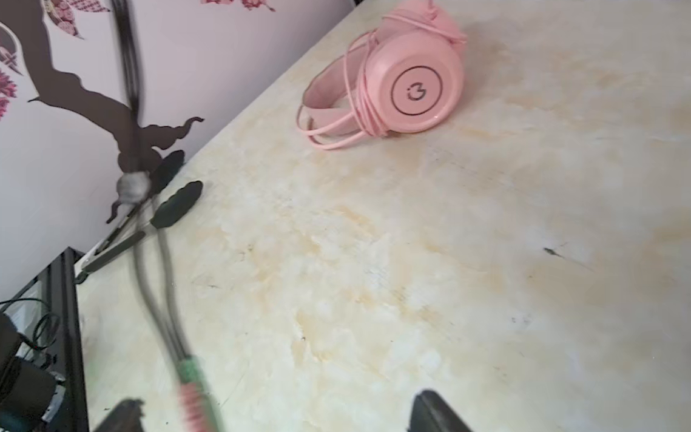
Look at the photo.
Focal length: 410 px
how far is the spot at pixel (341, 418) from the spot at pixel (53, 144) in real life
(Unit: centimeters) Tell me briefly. I get 61.0 cm.
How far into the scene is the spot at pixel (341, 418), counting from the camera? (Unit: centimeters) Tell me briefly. That's 32.0 cm.
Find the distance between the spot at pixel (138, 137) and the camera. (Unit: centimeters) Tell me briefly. Depth: 67.8 cm.
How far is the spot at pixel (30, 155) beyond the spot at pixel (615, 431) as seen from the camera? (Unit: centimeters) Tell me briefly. The spot at pixel (30, 155) is 32.2 cm farther back.
